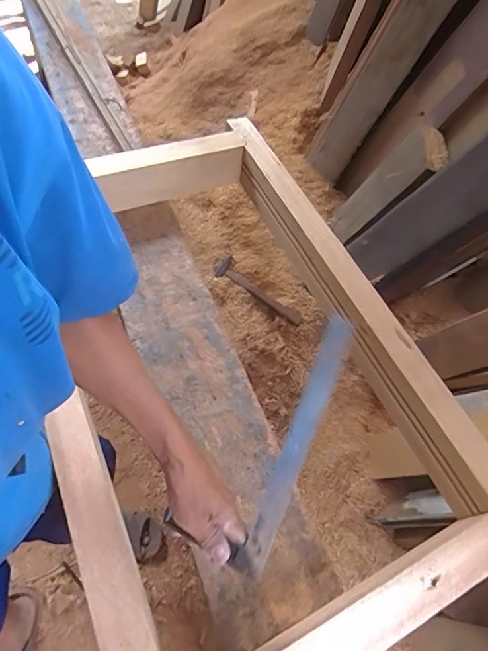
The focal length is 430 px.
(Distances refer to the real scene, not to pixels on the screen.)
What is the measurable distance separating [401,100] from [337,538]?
40.08 inches

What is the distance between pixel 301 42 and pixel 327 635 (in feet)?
4.446

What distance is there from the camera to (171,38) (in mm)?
2074

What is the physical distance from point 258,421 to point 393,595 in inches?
11.96

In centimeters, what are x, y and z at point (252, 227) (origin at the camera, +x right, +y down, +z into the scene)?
(2.3, -27.3, 119.0)

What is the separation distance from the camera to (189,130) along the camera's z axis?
4.318 ft

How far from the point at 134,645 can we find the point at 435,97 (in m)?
1.002

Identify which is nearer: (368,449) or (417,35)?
(417,35)

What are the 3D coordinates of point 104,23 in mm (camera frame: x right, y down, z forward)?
(-739, -1603, 2272)

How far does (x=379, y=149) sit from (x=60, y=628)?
4.503 ft

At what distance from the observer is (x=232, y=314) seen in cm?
116.2

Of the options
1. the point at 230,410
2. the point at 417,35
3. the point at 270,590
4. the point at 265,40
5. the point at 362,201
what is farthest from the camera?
the point at 265,40

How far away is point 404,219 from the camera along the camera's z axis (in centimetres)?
93.9

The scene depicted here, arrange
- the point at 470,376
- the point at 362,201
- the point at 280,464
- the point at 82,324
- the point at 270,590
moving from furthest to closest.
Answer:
1. the point at 362,201
2. the point at 470,376
3. the point at 270,590
4. the point at 280,464
5. the point at 82,324

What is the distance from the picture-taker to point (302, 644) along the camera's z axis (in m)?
0.489

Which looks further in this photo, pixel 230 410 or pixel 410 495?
pixel 410 495

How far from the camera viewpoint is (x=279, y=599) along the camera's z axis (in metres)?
0.586

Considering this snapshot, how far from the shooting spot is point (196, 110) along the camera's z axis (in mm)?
1336

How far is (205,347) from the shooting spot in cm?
78.3

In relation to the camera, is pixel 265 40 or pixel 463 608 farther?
pixel 265 40

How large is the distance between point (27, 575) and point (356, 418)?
92.5 centimetres

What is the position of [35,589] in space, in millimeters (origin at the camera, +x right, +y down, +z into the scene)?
(-517, 653, 1060)

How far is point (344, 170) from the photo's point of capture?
1149 millimetres
